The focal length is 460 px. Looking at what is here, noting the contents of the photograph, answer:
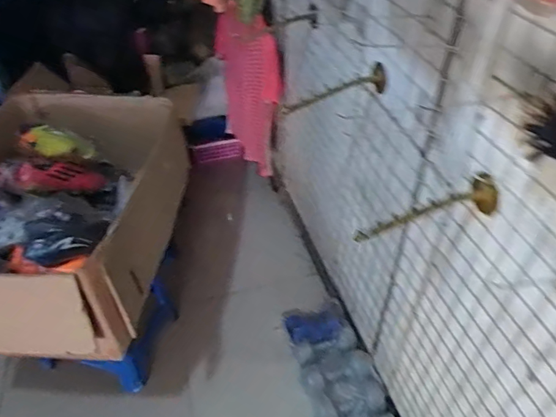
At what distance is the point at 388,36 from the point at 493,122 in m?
0.360

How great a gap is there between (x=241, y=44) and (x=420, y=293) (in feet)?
3.951

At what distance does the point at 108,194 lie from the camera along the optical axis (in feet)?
4.535

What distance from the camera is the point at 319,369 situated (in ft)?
5.117

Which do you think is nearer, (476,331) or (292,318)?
(476,331)

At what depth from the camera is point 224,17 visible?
5.871 feet

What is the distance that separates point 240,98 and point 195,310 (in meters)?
0.946

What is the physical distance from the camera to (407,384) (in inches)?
52.55

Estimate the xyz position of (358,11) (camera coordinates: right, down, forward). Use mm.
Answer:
(201, -489, 1114)

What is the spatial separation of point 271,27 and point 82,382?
141.1 centimetres

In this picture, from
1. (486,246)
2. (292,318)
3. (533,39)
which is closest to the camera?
(533,39)

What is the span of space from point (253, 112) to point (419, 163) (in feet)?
4.022

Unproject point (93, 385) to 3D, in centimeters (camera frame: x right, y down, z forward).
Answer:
(-63.5, 60.6, 163.1)

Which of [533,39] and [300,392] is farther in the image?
[300,392]

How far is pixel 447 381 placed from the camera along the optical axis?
1.115m

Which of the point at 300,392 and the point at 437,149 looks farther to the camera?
the point at 300,392

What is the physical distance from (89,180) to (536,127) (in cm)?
124.2

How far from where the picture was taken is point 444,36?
0.797 m

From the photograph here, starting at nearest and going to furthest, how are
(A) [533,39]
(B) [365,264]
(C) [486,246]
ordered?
(A) [533,39] < (C) [486,246] < (B) [365,264]

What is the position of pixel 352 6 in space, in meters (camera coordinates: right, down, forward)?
(0.191, -0.520, 1.151)

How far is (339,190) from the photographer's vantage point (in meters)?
1.590

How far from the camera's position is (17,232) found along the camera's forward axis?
1.140m

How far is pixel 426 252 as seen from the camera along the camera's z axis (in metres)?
1.074
